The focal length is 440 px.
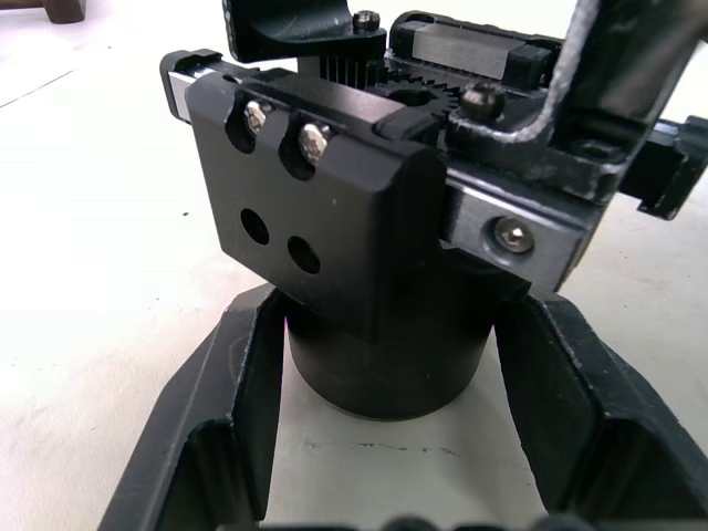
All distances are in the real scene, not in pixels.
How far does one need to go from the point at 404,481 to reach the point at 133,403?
0.204ft

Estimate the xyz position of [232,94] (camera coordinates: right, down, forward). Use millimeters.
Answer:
(-17, -25, 64)

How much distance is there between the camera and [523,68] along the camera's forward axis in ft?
0.239

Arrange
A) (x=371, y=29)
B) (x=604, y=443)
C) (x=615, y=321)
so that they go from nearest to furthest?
(x=604, y=443) → (x=371, y=29) → (x=615, y=321)

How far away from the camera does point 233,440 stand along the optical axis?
2.29 inches

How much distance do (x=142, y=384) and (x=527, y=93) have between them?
0.102 m

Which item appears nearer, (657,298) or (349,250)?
(349,250)

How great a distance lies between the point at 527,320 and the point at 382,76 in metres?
0.052

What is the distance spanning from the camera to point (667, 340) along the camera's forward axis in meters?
0.109

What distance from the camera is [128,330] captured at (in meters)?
0.113

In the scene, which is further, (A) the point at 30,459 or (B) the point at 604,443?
(A) the point at 30,459

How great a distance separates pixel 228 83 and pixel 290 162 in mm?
17

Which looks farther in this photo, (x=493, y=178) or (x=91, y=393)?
(x=91, y=393)

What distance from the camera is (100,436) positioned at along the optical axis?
92mm

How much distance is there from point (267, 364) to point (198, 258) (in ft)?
0.239

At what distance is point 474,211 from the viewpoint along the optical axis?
0.060 m

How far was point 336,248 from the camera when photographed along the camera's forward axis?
0.063m

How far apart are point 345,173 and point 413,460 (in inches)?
2.52

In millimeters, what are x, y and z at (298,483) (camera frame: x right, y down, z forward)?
(-10, 44, 87)

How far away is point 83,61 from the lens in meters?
0.274

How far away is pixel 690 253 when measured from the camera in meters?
0.133

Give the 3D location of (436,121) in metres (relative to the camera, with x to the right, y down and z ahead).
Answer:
(0.013, -0.021, 0.062)

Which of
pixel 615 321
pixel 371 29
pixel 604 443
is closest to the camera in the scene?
pixel 604 443
